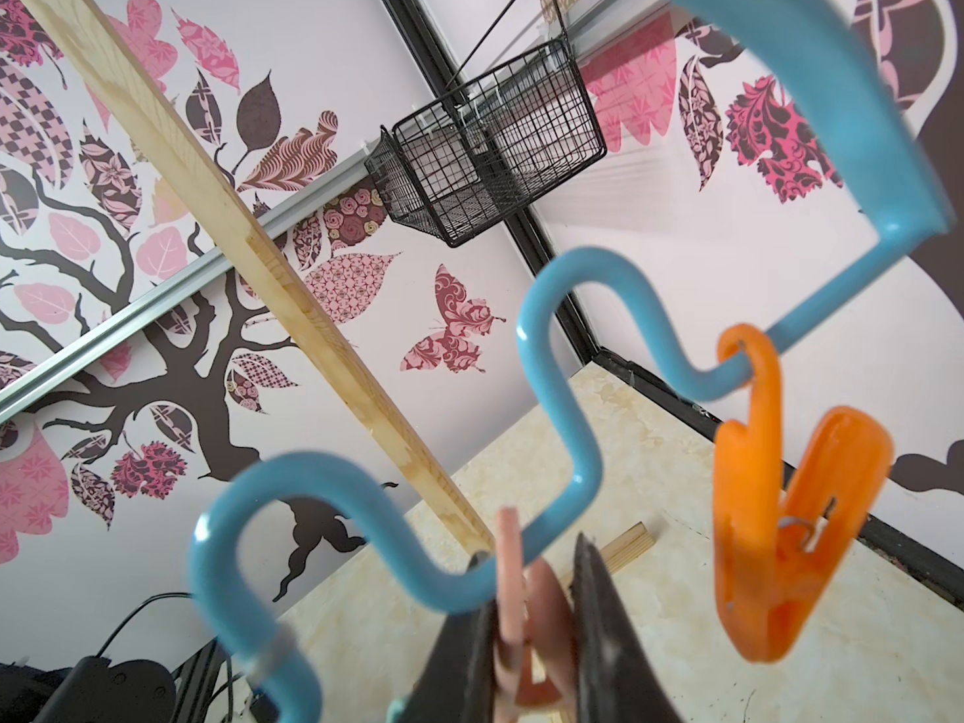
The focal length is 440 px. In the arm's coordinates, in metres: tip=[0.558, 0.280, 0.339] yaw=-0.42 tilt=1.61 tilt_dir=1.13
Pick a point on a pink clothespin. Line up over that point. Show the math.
Pink clothespin: pixel (534, 626)
Spot straight below the gripper: below the picture
Gap right in the picture: about 0.003 m
Gap up in the picture: about -0.013 m, after correcting for the viewing angle (in raw pixels, the point is above the landing spot)
Picture right, in the arm's axes = (cos(yaw), sin(yaw)) = (cos(-0.42), sin(-0.42)) = (0.913, -0.408)
Picture up, in the arm's axes = (-sin(yaw), cos(yaw)) = (0.408, 0.913)
Move = gap right * picture right + gap up * picture up = 0.003 * (0.913, -0.408) + (-0.013) * (0.408, 0.913) = (-0.003, -0.013) m
Goal = tip + move = (0.558, 0.280) + (-0.003, -0.013) = (0.555, 0.267) m
Length of the move = sqrt((-0.003)^2 + (-0.013)^2) = 0.013 m
Lined up to begin with (within 0.02 m)? 0.013 < 0.02, so yes
